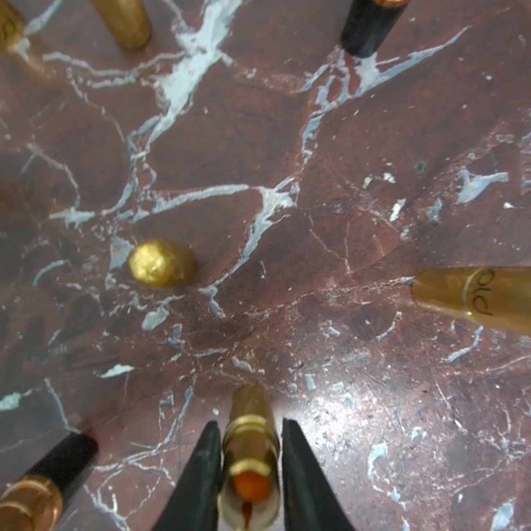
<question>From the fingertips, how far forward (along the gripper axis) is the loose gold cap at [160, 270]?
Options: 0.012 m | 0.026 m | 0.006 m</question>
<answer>0.026 m</answer>
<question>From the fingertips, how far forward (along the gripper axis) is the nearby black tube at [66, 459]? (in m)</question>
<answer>0.009 m</answer>
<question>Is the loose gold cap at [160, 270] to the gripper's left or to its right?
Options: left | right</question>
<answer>left</answer>
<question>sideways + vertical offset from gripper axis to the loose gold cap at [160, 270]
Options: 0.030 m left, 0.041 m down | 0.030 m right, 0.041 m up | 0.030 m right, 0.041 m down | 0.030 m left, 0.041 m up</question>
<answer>0.030 m left, 0.041 m up</answer>
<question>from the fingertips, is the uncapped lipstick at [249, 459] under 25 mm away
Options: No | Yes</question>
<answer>Yes</answer>
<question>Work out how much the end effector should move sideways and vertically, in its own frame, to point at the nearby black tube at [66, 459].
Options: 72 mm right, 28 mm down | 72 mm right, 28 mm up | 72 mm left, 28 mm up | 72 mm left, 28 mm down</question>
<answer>72 mm left, 28 mm down</answer>
